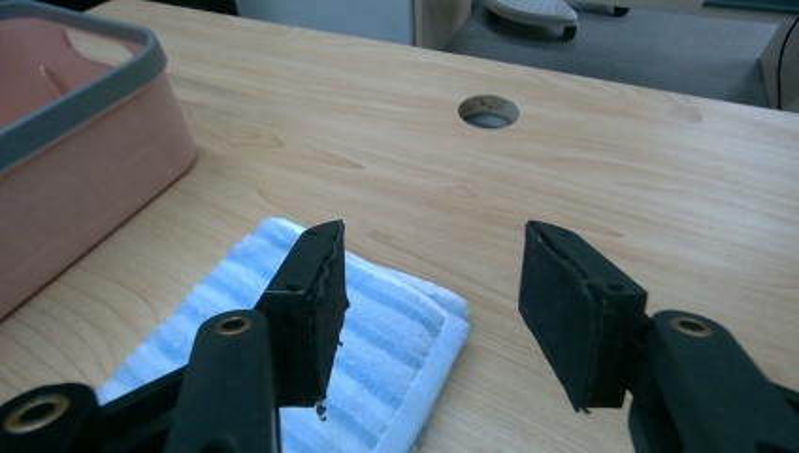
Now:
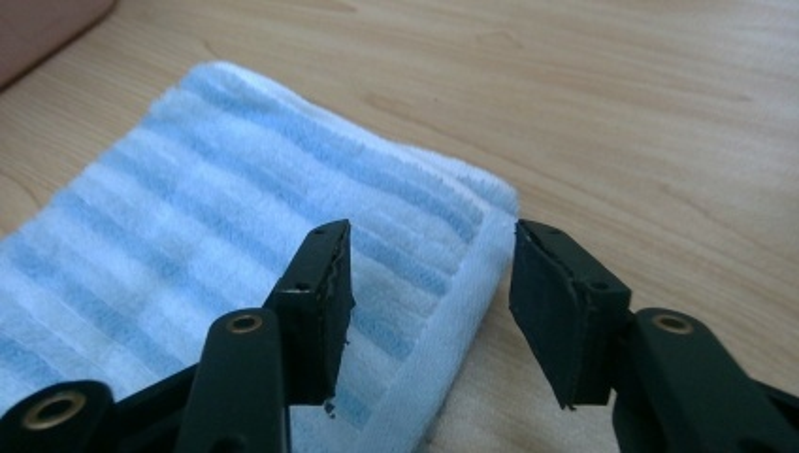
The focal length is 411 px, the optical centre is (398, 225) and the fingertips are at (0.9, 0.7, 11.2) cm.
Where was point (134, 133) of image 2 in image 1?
[224, 263]
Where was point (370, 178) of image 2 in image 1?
[375, 296]
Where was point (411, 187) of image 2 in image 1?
[401, 302]
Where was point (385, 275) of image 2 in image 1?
[386, 357]
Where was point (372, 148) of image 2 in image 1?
[377, 276]
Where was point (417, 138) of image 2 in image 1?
[404, 263]
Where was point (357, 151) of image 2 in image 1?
[368, 278]
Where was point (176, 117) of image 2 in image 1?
[252, 254]
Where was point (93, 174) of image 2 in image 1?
[201, 292]
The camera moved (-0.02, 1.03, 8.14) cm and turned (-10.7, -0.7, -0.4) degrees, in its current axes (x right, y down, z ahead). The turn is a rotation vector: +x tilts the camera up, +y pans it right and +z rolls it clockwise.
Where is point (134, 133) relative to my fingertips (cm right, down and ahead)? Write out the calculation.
Match in image 1: (224, 263)
Lens distortion: small
Corrected for the turn = (224, 263) rotated by (10.7, 0.7, 0.4) degrees = (230, 185)
Shift in x = 230 - 134 = 96 px
Pixels from centre = 230 - 398 = -168 px
Depth = (focal length * move right - pixels from centre * move ahead) / shift = (411 * (-0.02) - (-168) * 8.14) / 96 = (-8.22 - (-1367.52)) / 96 = 1359.3 / 96 = 14.2 cm
Right of the camera = (x - centre x) * depth / focal length = (134 - 398) * 14.2 / 411 = -9.1 cm
Down from the camera = (y - centre y) * depth / focal length = (133 - 225) * 14.2 / 411 = -3.2 cm
From the fingertips = (right, down, depth) - fingertips = (-9.1, -3.2, 14.2) - (0.9, 0.7, 11.2) = (-10.0, -3.9, 3.0) cm
Between the fingers? no
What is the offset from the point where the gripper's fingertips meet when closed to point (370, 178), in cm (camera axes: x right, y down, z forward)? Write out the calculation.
Match in image 1: (375, 296)
Lens distortion: small
Corrected for the turn = (375, 296) rotated by (10.7, 0.7, 0.4) degrees = (380, 218)
Shift in y = 218 - 178 = 40 px
Pixels from centre = 218 - 225 = -7 px
Depth = (focal length * move down - pixels from centre * move ahead) / shift = (411 * 1.03 - (-7) * 8.14) / 40 = (423.33 - (-56.98)) / 40 = 480.31 / 40 = 12.0 cm
Right of the camera = (x - centre x) * depth / focal length = (370 - 398) * 12.0 / 411 = -0.8 cm
Down from the camera = (y - centre y) * depth / focal length = (178 - 225) * 12.0 / 411 = -1.4 cm
From the fingertips = (right, down, depth) - fingertips = (-0.8, -1.4, 12.0) - (0.9, 0.7, 11.2) = (-1.7, -2.1, 0.8) cm
Between the fingers? maybe
